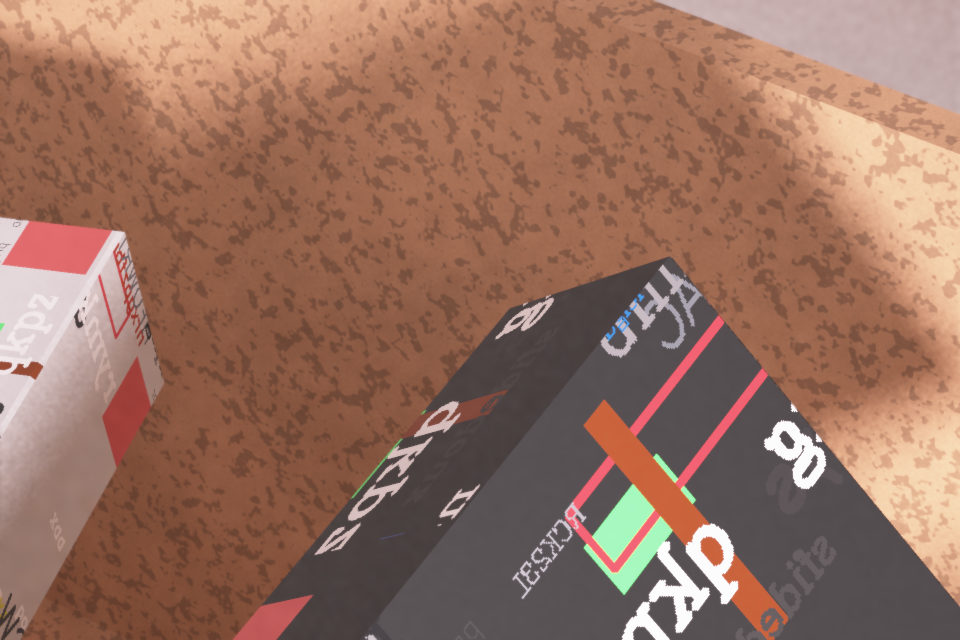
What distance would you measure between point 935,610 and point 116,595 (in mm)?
344

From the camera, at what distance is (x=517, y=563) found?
1.350 feet

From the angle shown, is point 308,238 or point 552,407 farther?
point 308,238

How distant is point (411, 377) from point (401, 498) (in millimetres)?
233

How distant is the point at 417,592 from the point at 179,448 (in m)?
0.32

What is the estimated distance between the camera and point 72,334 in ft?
1.81

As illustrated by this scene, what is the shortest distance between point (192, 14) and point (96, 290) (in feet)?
0.33

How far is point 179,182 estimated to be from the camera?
2.206 feet

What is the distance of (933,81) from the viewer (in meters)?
0.98

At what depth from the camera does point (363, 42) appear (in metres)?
0.62

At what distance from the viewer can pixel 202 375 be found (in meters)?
0.70

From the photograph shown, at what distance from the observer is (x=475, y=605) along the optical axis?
407 millimetres

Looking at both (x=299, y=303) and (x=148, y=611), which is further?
(x=148, y=611)

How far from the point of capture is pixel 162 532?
2.415 ft

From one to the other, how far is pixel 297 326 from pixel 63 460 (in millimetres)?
125

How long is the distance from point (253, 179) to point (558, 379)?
244mm

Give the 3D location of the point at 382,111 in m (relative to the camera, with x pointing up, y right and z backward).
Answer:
(0.041, -0.019, -0.628)

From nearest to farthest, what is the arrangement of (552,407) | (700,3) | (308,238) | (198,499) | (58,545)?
(552,407) < (58,545) < (308,238) < (198,499) < (700,3)

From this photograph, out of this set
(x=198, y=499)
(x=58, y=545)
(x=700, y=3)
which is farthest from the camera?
(x=700, y=3)

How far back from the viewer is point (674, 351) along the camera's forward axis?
0.43 m

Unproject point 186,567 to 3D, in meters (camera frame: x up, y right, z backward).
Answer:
(-0.057, -0.067, -0.738)

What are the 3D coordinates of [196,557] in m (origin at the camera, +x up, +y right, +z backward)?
(-0.054, -0.065, -0.734)

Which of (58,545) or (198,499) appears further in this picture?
(198,499)
